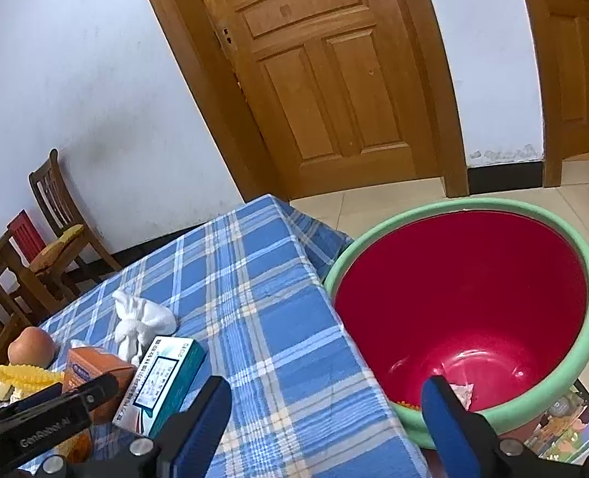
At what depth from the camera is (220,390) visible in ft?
0.339

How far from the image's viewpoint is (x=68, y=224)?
5.616ft

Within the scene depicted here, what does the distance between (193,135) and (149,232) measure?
2.254 feet

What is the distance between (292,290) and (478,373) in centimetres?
31.3

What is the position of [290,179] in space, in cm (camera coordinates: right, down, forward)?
(-2.5, -30.9, 171.4)

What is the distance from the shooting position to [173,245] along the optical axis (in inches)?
18.76

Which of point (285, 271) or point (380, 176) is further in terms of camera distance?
point (380, 176)

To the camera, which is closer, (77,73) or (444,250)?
(444,250)

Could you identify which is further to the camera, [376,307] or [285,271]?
[376,307]

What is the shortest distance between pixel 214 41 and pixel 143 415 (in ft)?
5.052

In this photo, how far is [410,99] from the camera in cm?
131.2

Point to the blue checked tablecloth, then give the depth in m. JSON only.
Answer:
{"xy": [269, 330], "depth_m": 0.256}

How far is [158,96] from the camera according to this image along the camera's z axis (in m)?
1.309

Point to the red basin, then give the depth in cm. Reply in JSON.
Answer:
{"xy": [466, 308], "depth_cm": 39.0}

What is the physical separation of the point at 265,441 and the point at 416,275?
0.266m

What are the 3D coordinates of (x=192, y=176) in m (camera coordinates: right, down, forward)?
(-0.486, -0.310, 1.535)

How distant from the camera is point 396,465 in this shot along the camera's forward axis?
136mm

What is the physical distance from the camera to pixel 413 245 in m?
0.356

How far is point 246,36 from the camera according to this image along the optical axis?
1.321 metres
